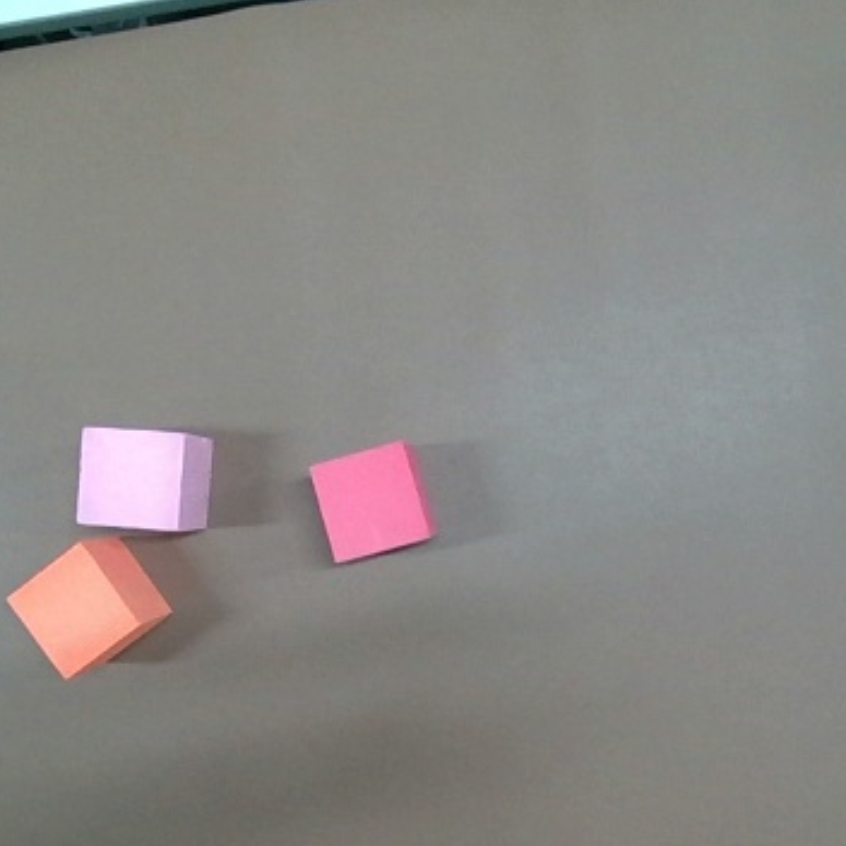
Prompt: How wide is the orange block at pixel [90, 604], for grasping purposes in m?
Response: 0.077m.

Prompt: Grasp planning: width of the purple block at pixel [143, 474] in m?
Response: 0.078m.

